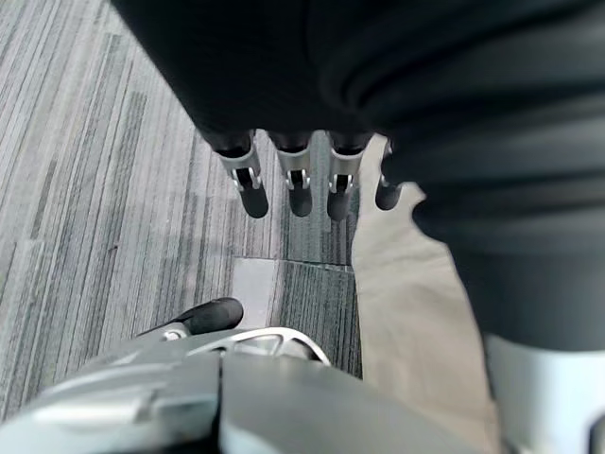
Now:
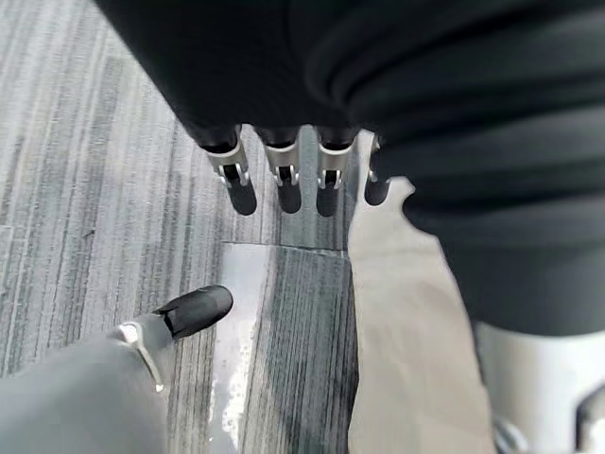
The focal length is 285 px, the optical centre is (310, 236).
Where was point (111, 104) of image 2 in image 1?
[135, 133]
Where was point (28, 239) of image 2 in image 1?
[57, 253]
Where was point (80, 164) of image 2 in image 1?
[106, 186]
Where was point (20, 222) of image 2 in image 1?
[50, 238]
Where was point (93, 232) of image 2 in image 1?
[116, 247]
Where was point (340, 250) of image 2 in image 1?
[344, 264]
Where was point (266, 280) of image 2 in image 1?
[274, 293]
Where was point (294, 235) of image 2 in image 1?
[300, 250]
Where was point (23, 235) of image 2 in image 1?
[52, 250]
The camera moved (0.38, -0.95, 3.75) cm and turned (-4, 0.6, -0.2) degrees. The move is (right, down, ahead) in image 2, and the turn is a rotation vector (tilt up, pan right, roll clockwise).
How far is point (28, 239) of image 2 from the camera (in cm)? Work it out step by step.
Match in image 1: (57, 253)
Lens distortion: small
Corrected for the turn = (57, 253) rotated by (4, -0.6, 0.2) degrees = (52, 232)
Shift in x = 52 - 28 = 24 px
Pixels from centre = 52 - 310 = -258 px
Depth = (focal length * move right - pixels from centre * move ahead) / shift = (285 * 0.38 - (-258) * 3.75) / 24 = (108.3 - (-967.5)) / 24 = 1075.8 / 24 = 44.8 cm
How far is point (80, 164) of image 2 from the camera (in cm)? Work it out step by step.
Match in image 1: (106, 186)
Lens distortion: small
Corrected for the turn = (106, 186) rotated by (4, -0.6, 0.2) degrees = (99, 164)
Shift in x = 99 - 80 = 19 px
Pixels from centre = 99 - 310 = -211 px
Depth = (focal length * move right - pixels from centre * move ahead) / shift = (285 * 0.38 - (-211) * 3.75) / 19 = (108.3 - (-791.25)) / 19 = 899.55 / 19 = 47.3 cm
